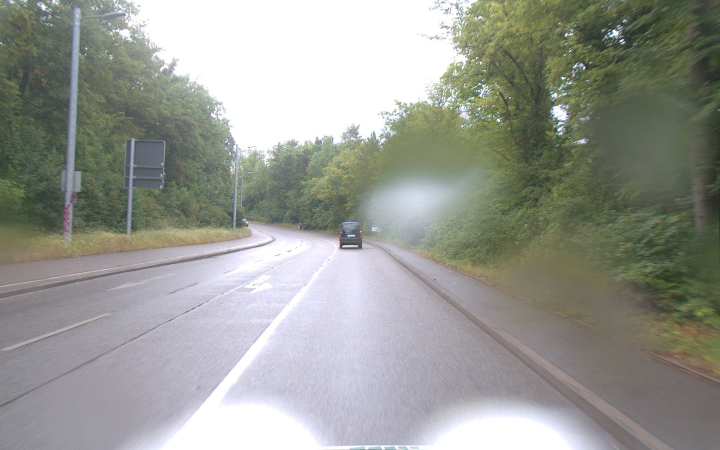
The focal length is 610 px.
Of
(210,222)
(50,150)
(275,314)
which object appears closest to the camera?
(275,314)

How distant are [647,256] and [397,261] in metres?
17.9

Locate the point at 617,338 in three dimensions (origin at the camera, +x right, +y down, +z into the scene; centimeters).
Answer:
(318, 141, 765)

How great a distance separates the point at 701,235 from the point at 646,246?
1.77 m

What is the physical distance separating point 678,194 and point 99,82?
3278 cm

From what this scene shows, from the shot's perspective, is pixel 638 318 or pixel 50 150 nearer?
pixel 638 318

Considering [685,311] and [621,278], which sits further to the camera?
[621,278]

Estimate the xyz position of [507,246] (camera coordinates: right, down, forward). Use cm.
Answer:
(463, 78, 1986)

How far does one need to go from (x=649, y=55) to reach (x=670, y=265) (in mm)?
2992

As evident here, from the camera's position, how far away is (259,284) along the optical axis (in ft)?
53.0

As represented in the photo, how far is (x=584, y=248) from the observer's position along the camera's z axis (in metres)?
12.6

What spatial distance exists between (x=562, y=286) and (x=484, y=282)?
16.4 ft

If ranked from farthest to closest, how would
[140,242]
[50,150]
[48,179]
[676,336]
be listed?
[140,242] > [50,150] > [48,179] > [676,336]

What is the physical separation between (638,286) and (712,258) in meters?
1.39

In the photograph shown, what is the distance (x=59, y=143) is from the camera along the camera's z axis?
27.5 metres

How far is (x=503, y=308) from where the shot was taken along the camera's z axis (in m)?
10.5

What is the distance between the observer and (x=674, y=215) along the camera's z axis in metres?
9.89

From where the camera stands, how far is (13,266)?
56.9 ft

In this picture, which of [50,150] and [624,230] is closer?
[624,230]

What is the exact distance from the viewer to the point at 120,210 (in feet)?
102

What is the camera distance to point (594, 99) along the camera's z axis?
13.5 m

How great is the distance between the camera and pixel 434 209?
115ft

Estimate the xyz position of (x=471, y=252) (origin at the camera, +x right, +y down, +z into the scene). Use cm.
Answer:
(361, 100, 2071)
